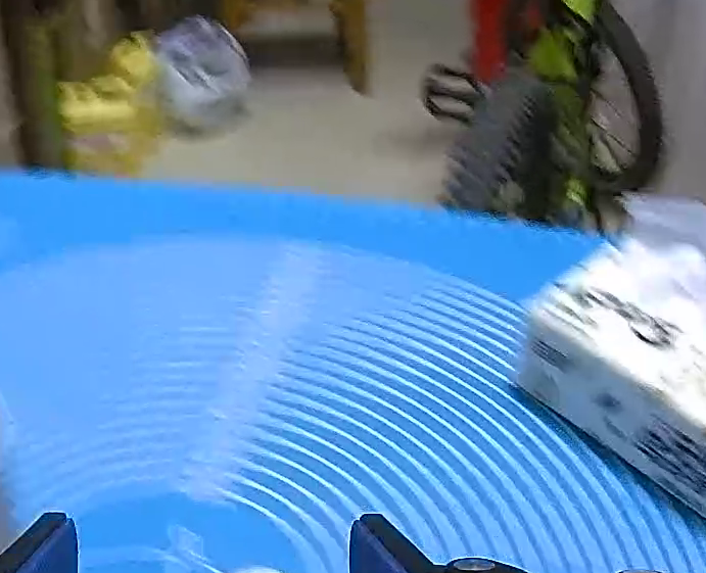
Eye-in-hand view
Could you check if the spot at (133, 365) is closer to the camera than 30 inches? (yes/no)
Yes.
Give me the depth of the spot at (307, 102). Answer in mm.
1973 millimetres.
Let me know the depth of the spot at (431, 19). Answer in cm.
Somewhere near 269.1 centimetres.
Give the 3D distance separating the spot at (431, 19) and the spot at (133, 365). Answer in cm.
253.9 centimetres or so.
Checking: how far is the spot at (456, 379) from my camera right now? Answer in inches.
The depth is 16.1 inches.
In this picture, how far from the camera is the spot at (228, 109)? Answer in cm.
It's roughly 178.8 centimetres from the lens.
